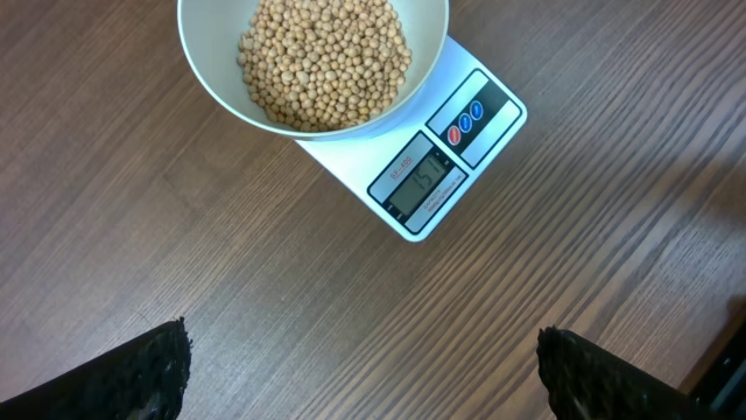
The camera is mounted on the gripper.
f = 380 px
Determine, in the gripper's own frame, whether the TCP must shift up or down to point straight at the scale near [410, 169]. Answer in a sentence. In the tool frame, pointing straight at the scale near [410, 169] requires the gripper to move down.
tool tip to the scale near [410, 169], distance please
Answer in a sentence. The gap between the jaw tips and the scale near [410, 169] is about 8.7 in.
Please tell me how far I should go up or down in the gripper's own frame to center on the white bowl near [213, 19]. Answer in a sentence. The up/down move of the end effector in its own frame that lines it up with the white bowl near [213, 19] is 3.0 in up.
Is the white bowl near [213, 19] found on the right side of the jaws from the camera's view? no
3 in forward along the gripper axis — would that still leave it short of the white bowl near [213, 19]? yes
